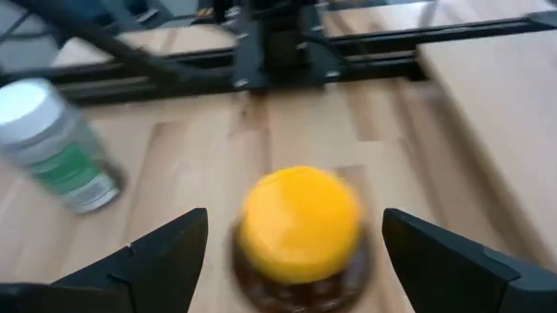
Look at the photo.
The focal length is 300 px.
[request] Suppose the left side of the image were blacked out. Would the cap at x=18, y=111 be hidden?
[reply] yes
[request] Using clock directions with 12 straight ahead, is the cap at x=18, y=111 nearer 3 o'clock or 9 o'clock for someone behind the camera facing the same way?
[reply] 9 o'clock
